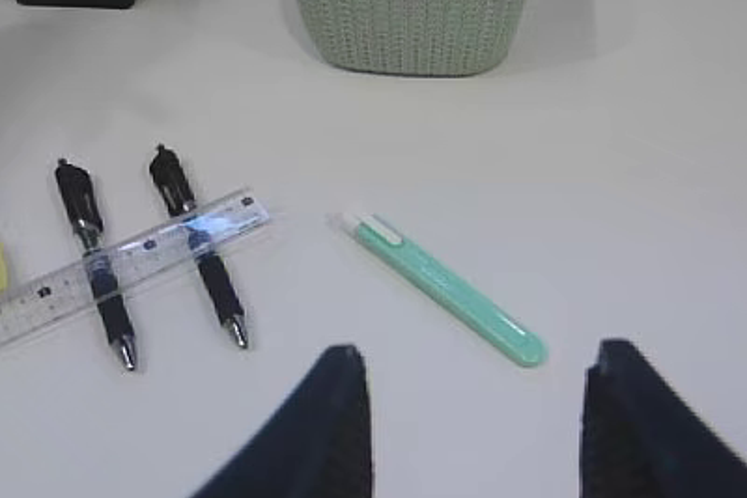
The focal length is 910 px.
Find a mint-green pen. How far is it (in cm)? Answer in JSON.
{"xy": [368, 230], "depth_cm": 46.6}
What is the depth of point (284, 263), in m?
0.461
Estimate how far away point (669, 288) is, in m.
0.465
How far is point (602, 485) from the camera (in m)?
0.106
